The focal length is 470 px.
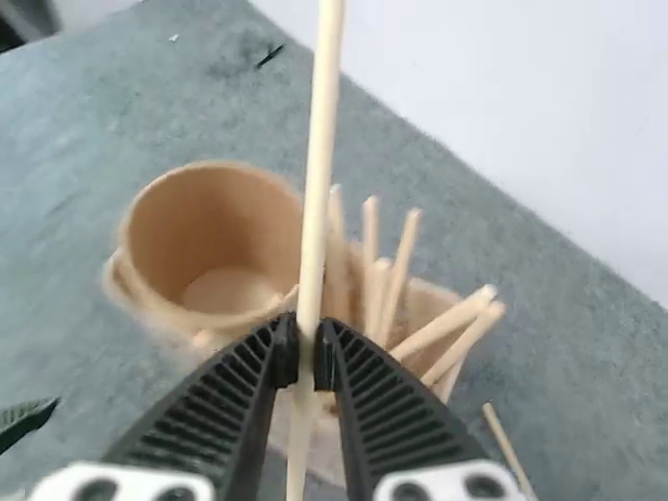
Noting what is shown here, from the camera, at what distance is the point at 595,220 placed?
1.297ft

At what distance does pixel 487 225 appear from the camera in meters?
0.423

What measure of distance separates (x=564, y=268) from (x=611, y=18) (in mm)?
194

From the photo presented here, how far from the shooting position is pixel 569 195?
400mm

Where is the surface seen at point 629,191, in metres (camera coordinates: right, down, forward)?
(0.219, -0.046, 0.361)

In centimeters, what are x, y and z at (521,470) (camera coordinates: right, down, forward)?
(11.8, 14.5, 31.5)

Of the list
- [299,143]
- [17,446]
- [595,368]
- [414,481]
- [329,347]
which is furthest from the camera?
[299,143]

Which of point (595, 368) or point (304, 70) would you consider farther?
point (304, 70)

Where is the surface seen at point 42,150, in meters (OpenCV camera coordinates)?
(-0.276, -0.092, 0.432)

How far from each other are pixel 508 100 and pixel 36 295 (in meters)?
0.403

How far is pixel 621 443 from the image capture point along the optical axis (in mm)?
327

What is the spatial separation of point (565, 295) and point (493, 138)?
0.492ft

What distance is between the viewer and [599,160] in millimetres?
364

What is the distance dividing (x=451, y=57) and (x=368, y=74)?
106 millimetres

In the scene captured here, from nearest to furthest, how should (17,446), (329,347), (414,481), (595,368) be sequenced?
1. (414,481)
2. (329,347)
3. (17,446)
4. (595,368)

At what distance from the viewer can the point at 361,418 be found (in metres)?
0.095

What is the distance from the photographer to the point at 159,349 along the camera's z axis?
0.340 metres

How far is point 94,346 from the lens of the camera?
1.111 ft

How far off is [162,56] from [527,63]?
376mm

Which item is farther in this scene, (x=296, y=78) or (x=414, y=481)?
(x=296, y=78)

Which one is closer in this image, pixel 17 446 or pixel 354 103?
pixel 17 446

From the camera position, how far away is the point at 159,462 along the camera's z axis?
7.9 centimetres

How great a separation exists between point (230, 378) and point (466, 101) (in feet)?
1.249
